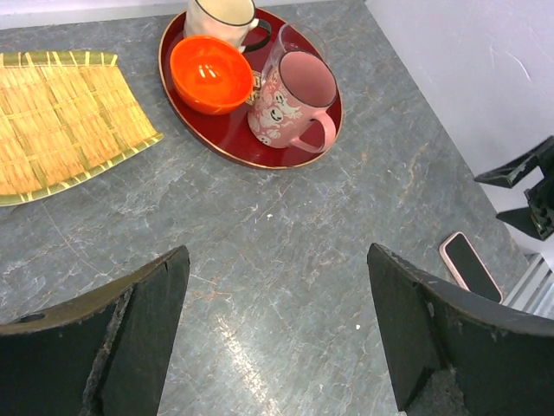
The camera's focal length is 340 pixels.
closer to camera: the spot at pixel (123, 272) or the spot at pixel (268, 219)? It looks like the spot at pixel (123, 272) is nearer.
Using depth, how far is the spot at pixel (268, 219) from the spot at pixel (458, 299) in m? roughly 0.400 metres
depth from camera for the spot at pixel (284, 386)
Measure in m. That's 0.414 metres.
